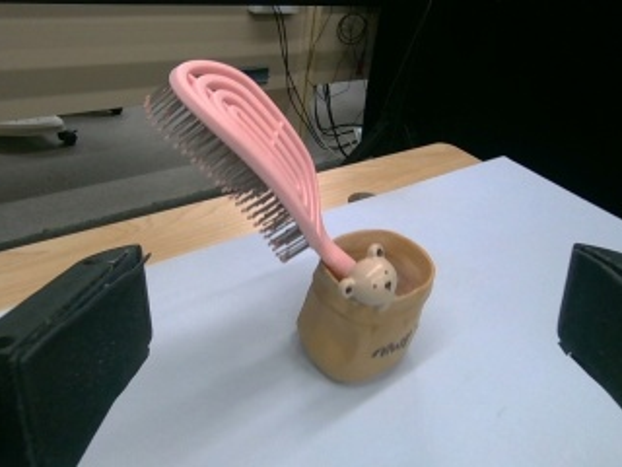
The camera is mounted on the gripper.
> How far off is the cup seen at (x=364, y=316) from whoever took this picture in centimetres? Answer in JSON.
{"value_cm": 24.8}
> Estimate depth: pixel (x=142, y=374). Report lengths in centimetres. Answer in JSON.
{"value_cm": 27.3}
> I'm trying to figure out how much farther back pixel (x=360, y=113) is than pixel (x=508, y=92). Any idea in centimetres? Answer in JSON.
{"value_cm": 71.5}
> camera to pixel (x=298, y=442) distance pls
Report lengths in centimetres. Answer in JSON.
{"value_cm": 25.1}
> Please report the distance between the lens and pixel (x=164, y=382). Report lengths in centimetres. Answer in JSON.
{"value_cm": 27.1}
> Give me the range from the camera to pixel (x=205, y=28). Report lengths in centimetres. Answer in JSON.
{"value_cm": 132.2}
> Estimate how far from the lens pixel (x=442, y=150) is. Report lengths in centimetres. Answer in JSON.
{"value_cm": 66.5}
